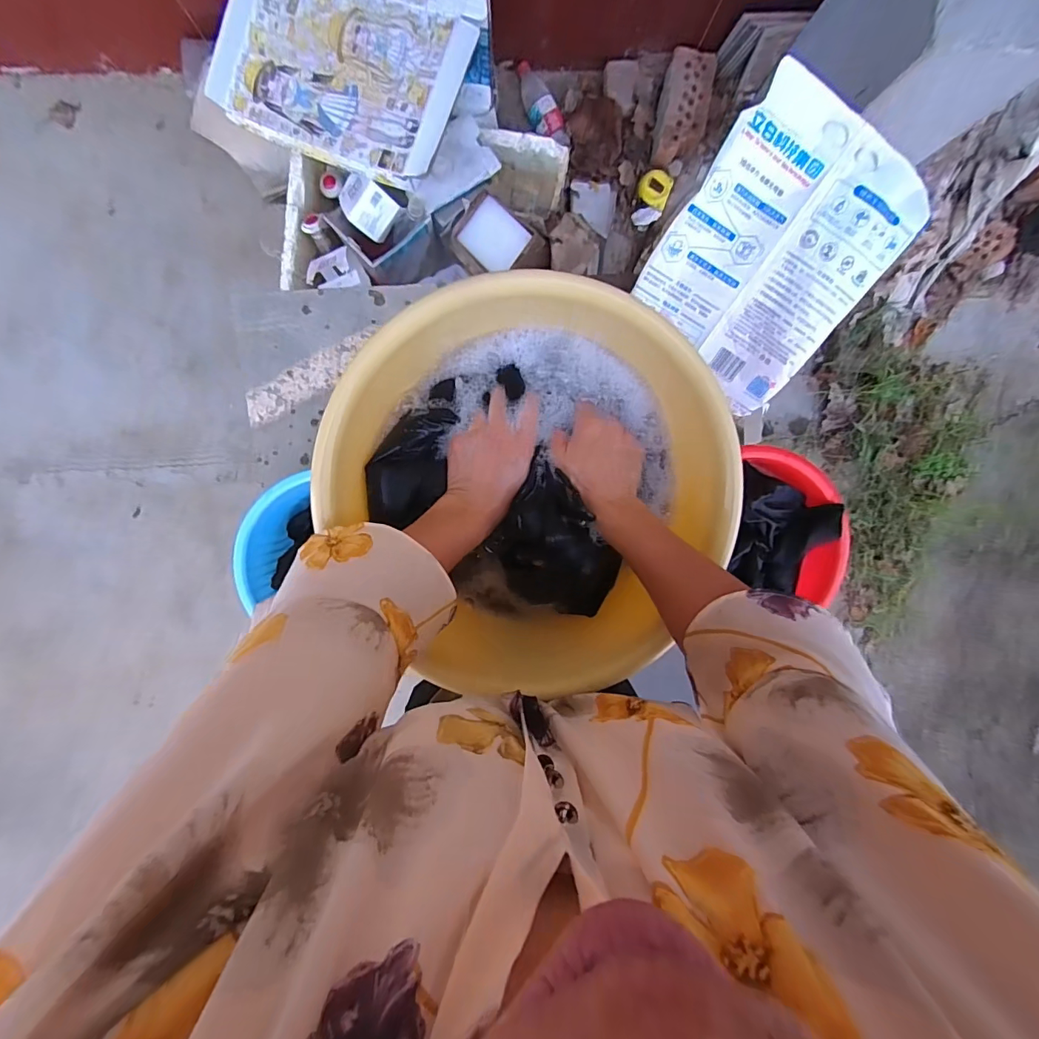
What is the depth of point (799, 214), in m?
0.763
